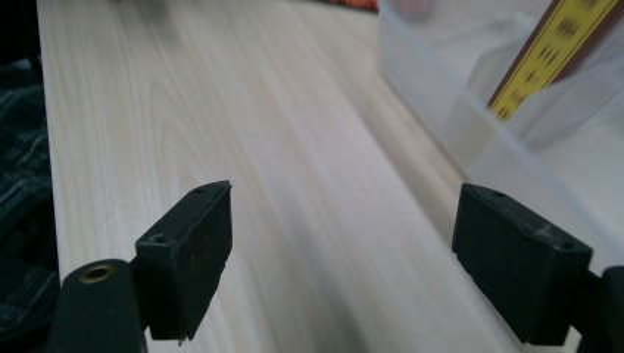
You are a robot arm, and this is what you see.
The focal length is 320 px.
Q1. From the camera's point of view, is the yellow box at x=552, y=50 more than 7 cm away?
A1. yes

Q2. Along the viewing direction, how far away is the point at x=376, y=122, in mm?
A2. 197 mm

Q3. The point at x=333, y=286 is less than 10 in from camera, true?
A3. yes

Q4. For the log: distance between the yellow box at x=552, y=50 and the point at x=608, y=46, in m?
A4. 0.016 m

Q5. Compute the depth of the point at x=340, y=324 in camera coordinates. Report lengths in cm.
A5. 14.1 cm

